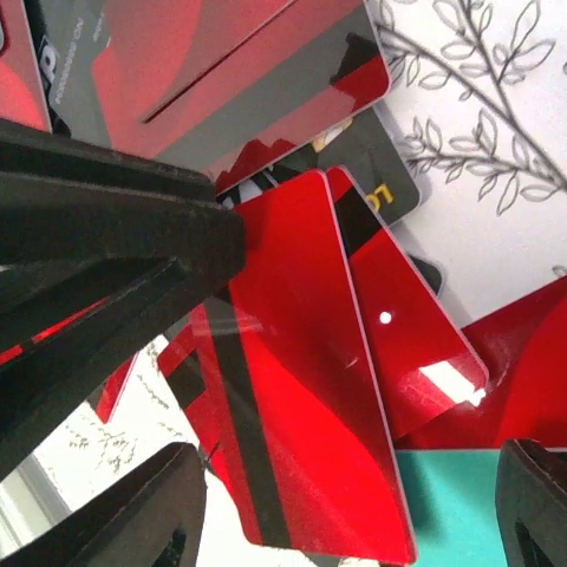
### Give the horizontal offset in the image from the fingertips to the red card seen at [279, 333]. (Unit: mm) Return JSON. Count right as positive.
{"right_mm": -19}

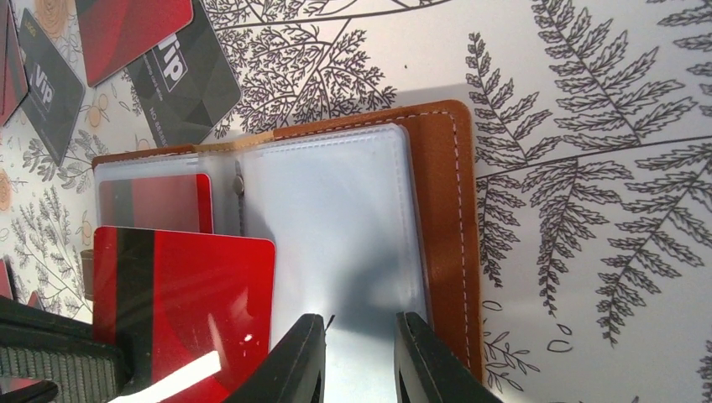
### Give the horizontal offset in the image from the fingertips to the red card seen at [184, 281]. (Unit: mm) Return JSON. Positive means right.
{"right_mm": -55}

